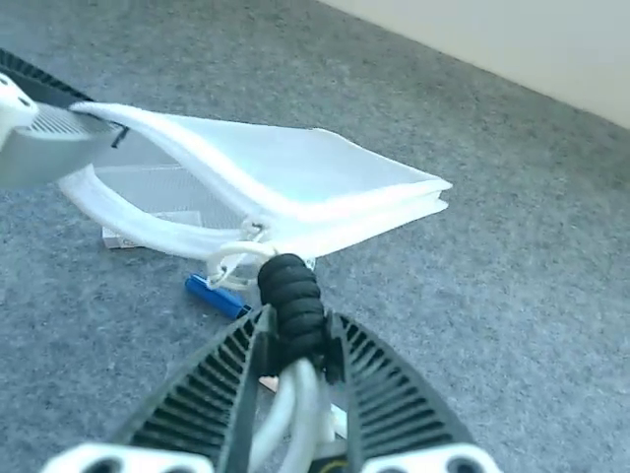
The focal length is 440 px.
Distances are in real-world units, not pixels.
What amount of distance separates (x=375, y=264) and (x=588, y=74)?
32.4cm

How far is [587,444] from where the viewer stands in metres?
0.276

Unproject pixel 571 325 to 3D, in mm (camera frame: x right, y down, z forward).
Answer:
(177, 64, 321)

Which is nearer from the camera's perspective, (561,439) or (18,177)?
(18,177)

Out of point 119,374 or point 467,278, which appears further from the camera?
point 467,278

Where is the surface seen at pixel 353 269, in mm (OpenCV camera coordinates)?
(20, 23, 314)

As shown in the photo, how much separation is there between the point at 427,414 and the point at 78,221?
28.5 centimetres

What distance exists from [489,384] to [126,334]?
22.8 cm

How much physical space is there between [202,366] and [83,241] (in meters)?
0.236

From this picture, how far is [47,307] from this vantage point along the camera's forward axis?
264 mm

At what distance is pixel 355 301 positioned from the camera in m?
0.301

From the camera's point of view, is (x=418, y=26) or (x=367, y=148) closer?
(x=367, y=148)

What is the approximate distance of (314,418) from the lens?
4.45 inches

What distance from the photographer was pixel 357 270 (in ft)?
1.031

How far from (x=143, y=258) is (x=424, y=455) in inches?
10.14

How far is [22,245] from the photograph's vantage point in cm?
28.1

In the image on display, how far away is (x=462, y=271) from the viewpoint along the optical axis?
330 mm

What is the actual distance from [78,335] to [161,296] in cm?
5.0

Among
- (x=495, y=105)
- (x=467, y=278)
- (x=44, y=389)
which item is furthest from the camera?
(x=495, y=105)

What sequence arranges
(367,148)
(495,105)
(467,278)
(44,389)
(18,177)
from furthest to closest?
(495,105) → (367,148) → (467,278) → (44,389) → (18,177)

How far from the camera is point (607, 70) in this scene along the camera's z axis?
442mm

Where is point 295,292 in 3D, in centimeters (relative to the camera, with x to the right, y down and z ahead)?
(-0.9, 1.6, 12.4)

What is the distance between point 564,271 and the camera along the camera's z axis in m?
0.347
